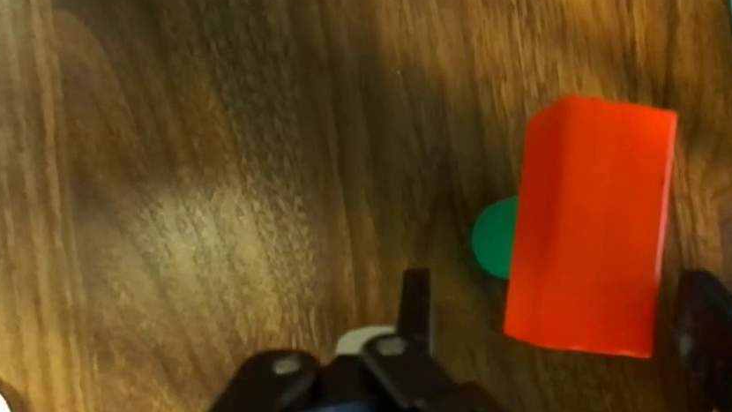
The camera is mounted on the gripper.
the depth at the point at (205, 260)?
22.5 cm.
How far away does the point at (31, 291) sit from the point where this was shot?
21.9 cm.
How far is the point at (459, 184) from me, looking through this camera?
23.6 cm.
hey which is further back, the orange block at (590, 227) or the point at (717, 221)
The point at (717, 221).
